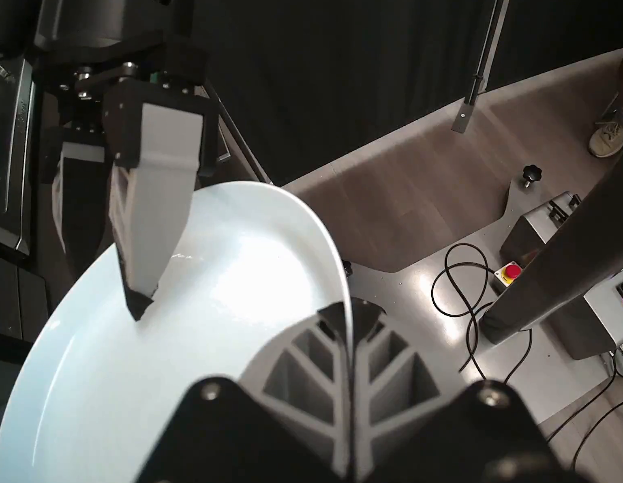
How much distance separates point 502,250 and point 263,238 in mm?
1066

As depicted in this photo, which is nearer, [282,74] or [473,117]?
[282,74]

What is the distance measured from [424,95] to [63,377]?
4.408ft

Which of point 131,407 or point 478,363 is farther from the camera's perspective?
point 478,363

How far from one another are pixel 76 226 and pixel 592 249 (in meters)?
0.54

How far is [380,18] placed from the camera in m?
0.94

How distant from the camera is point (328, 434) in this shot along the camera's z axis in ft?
0.24

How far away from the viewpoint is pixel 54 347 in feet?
0.63

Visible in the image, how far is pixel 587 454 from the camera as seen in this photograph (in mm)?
951

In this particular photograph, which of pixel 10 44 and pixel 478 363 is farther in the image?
pixel 478 363

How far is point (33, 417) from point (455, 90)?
1.48 m

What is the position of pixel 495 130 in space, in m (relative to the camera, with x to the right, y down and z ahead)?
(0.699, -0.418, 1.404)

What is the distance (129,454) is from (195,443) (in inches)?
4.79

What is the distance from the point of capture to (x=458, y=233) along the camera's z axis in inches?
50.25

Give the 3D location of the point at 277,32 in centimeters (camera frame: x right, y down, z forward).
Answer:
(-8.5, -47.5, 86.0)

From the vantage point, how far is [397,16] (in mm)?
950

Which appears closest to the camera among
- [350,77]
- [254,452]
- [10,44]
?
[254,452]

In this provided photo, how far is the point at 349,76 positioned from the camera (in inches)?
42.53

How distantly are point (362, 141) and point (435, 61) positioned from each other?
369mm

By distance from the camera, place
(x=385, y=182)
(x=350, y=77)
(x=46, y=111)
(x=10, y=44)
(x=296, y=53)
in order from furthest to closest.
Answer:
(x=385, y=182), (x=350, y=77), (x=296, y=53), (x=46, y=111), (x=10, y=44)

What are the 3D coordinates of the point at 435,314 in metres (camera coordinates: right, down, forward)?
(0.350, 0.211, 1.104)

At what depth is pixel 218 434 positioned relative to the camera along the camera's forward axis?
70 millimetres

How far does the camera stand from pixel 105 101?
0.15 meters
